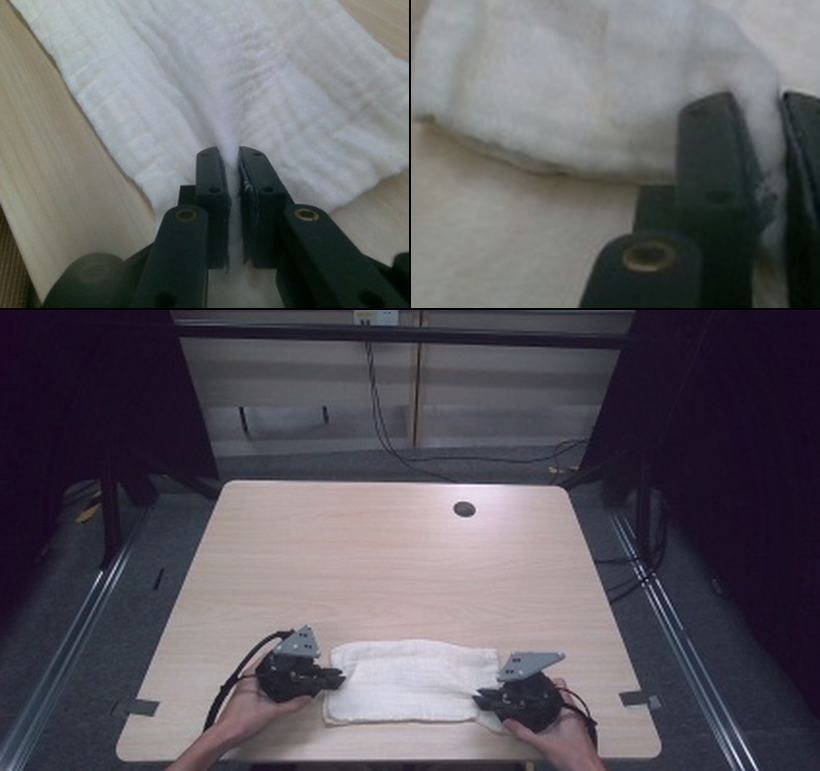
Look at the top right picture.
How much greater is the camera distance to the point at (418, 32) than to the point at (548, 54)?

2.4 centimeters.

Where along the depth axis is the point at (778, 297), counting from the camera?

8.8 centimeters.

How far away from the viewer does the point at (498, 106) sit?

9.5 centimeters.

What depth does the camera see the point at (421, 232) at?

11.0 centimeters.

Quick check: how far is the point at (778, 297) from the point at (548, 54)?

4.7 centimeters.

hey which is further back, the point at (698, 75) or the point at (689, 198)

The point at (698, 75).

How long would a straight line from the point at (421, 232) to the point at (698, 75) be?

5.0 centimeters.

